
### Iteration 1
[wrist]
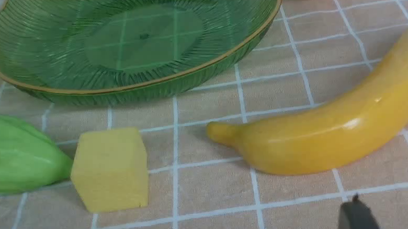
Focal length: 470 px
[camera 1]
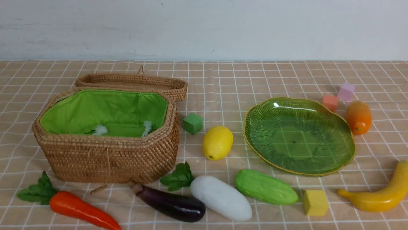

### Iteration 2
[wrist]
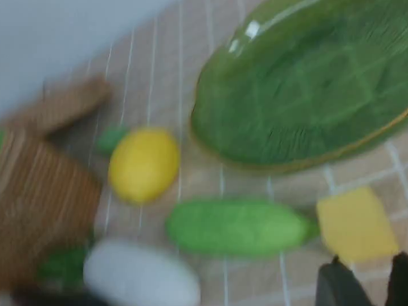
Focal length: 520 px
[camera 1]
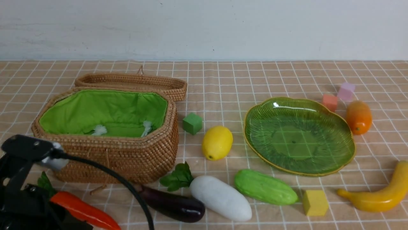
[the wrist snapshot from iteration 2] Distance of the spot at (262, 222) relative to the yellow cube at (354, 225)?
About 5.9 cm.
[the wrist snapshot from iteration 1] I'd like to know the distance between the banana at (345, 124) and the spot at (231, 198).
About 7.8 cm.
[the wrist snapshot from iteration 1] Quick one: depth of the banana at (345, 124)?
26.0 cm from the camera.
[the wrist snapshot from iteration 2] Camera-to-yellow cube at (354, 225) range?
About 34.0 cm from the camera.
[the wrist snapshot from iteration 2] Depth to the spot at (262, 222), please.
I'd say 35.3 cm.
